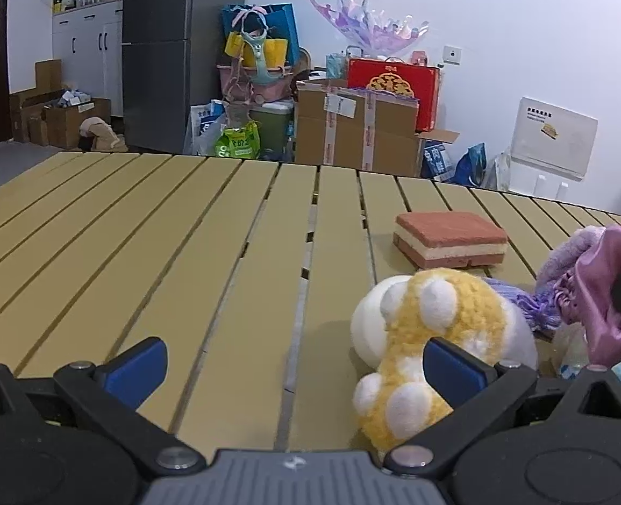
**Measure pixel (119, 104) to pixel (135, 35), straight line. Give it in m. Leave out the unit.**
0.71

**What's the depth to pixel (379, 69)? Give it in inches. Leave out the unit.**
62

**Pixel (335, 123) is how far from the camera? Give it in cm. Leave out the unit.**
159

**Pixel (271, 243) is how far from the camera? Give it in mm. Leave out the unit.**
396

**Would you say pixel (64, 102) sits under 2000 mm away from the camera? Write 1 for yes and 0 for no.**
0

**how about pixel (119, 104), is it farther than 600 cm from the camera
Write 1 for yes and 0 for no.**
0

